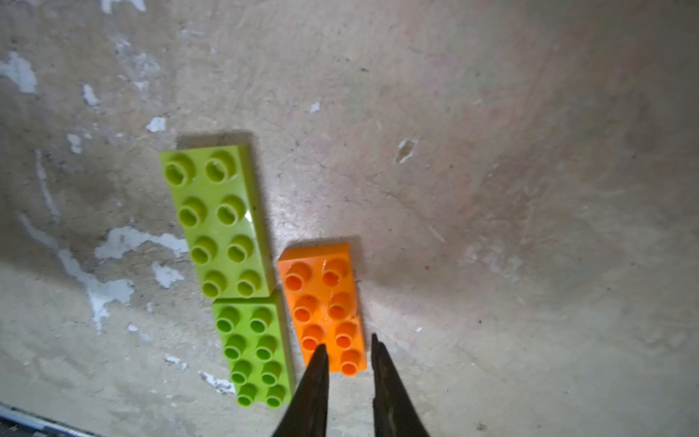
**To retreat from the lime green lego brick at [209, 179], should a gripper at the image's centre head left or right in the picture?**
right

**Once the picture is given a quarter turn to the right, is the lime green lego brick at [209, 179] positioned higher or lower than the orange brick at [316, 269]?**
higher

